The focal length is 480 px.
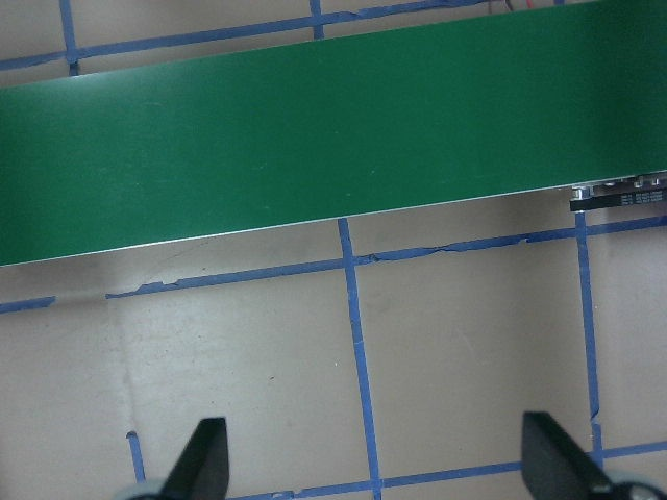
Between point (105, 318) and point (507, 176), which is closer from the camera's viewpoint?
point (507, 176)

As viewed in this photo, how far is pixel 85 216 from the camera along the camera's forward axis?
41.8cm

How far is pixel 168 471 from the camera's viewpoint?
0.519 meters

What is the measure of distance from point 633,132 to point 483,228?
0.153 meters

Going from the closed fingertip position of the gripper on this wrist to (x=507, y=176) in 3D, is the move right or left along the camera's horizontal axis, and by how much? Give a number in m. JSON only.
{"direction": "right", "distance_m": 0.134}

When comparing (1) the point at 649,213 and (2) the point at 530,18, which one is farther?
(1) the point at 649,213

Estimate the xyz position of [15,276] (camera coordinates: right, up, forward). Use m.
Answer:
(-0.329, -0.027, 0.495)

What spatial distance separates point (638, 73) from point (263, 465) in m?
0.518

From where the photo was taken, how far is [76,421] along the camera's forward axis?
1.680ft

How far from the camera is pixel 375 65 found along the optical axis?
1.336 feet

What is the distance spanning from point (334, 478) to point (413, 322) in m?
0.190

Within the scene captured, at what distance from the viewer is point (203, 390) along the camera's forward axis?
0.509 m

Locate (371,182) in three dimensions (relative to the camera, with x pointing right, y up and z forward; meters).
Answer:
(0.031, 0.058, 0.415)

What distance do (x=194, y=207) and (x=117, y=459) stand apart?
11.85 inches

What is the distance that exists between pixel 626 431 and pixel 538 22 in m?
0.426

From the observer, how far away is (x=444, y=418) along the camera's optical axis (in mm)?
514

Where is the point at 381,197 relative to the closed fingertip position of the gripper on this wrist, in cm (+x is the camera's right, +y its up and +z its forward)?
(2.8, 10.3, 25.5)

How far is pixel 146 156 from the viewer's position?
1.359 ft

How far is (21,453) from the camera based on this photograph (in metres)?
0.515

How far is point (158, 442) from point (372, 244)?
1.015 ft

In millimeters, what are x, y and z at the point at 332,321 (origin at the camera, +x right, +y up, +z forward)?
(-3, -74, 503)

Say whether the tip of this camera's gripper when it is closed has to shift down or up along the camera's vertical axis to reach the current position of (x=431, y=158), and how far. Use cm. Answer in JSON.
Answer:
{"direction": "up", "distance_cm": 13.5}

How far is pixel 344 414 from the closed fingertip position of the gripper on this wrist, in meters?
0.371

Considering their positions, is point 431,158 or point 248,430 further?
point 248,430

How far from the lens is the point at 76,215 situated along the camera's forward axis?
418 mm
